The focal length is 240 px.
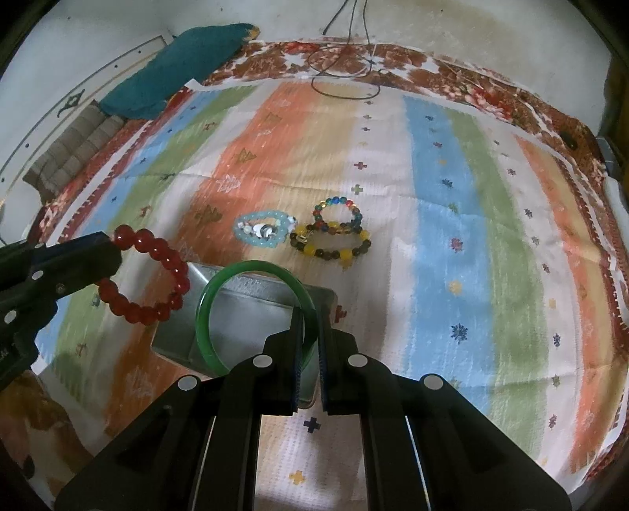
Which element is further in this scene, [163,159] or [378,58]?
[378,58]

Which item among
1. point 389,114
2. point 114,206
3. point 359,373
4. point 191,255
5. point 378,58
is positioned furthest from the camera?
point 378,58

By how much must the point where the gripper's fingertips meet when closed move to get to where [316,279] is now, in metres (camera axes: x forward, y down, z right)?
(0.133, -0.013, 0.002)

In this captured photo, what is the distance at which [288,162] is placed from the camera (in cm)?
35.9

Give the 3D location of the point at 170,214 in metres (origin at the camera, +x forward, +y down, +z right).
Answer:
(0.312, -0.063, -0.214)

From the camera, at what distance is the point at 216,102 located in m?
0.504

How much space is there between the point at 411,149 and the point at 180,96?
0.671 meters

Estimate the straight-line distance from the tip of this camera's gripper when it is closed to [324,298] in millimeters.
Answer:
51

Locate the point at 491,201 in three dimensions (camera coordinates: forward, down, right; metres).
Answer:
(0.310, -0.092, 0.292)

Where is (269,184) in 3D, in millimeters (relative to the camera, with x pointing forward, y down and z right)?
(337, -106, -64)

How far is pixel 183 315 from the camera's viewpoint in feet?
0.645

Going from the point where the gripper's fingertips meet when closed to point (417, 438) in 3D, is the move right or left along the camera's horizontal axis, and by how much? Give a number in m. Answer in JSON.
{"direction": "right", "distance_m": 0.029}

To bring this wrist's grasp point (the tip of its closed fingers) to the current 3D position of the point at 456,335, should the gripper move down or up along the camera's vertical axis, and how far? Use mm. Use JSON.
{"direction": "down", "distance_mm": 48}

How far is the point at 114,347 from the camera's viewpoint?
0.684ft

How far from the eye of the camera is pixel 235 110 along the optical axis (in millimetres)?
460

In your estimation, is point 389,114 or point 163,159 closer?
point 163,159

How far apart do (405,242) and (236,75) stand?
2.474 feet

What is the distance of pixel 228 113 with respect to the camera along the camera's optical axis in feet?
1.504

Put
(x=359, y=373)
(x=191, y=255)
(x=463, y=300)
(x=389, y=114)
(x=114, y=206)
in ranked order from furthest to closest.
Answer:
(x=389, y=114), (x=114, y=206), (x=191, y=255), (x=463, y=300), (x=359, y=373)

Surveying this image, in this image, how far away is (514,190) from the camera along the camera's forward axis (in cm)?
32.8

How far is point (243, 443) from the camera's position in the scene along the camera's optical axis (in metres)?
0.045

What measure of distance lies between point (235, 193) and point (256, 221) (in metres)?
0.066

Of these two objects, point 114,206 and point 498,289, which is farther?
point 114,206

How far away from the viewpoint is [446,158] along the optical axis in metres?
0.361

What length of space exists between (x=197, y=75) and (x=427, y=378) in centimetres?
92.2

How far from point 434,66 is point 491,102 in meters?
0.229

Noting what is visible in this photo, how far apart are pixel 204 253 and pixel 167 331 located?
0.122 meters
